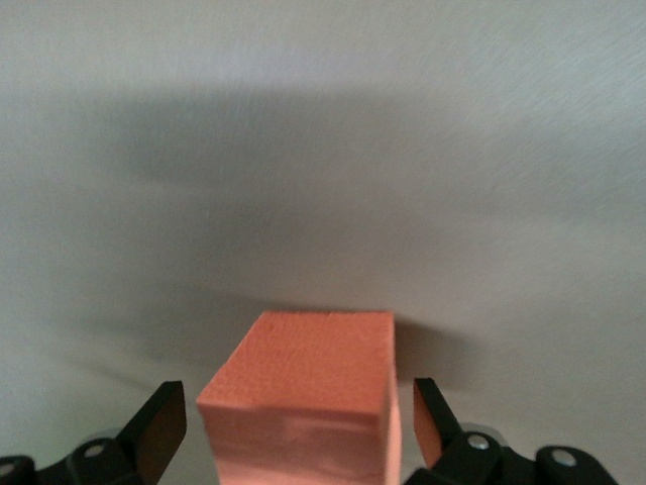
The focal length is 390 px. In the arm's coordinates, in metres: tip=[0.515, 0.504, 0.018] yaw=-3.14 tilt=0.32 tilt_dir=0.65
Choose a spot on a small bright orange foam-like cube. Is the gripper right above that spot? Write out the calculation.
Small bright orange foam-like cube: at (304, 395)
Where the gripper would land: (299, 386)
Error right in the image ≈ 0.012 m
Error up in the image ≈ 0.021 m (measured in the arm's xy plane; from this camera angle, the point appears below the landing spot)
Image right, in the arm's axes = (cos(yaw), sin(yaw)) = (cos(-3.14), sin(-3.14)) = (-1.000, -0.002)
Image up, in the arm's axes = (-sin(yaw), cos(yaw)) = (0.002, -1.000)
Move = error right × image right + error up × image up = 0.012 × (-1.000, -0.002) + 0.021 × (0.002, -1.000) = (-0.012, -0.021) m
New position = tip + move = (0.515, 0.504) + (-0.012, -0.021) = (0.503, 0.483) m
Distance to move = √((-0.012)² + (-0.021)²) = 0.024 m
Lined up (within 0.02 m)? 0.024 ≥ 0.02, so no
